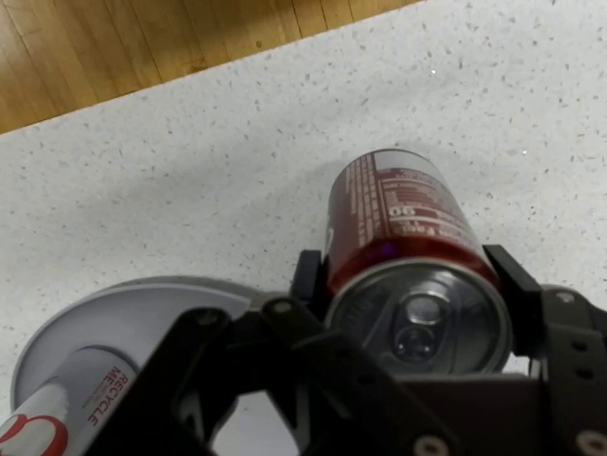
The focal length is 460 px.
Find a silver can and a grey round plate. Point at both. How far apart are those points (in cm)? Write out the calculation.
Silver can: at (53, 425), depth ≈ 25.0 cm
Grey round plate: at (121, 319), depth ≈ 30.0 cm
Gap across the image ≈ 5.0 cm
Depth gap = 30.0 - 25.0 = 5.0 cm
Distance = sqrt(gap across the image^2 + depth gap^2) = sqrt(5.0^2 + 5.0^2) = 7.1 cm
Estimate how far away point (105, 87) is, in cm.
112.9
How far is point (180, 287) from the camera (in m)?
0.28
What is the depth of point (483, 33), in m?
0.22
